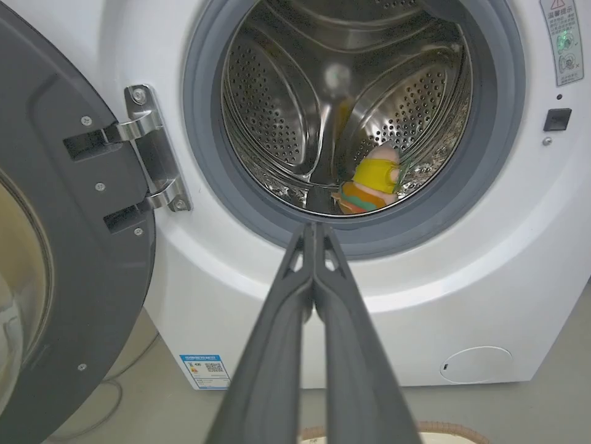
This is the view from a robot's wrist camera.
I'm trying to figure out how much farther back the plush toy at 373,185 is than the point at 241,174. Any idea (inches)? Digits only. Answer: 5.9
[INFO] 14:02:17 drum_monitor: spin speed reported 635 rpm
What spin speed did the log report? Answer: 635 rpm
Camera-to-point at 184,152 range (inches)? Digits only. Answer: 13.4
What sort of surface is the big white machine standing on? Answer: A plain greyish floor
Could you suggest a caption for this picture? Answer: A gripper reaches toward a colourful item inside an open front-loading washing machine.
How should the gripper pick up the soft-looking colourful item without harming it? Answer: Close the jaws gently around its middle and lift it slowly out through the opening.
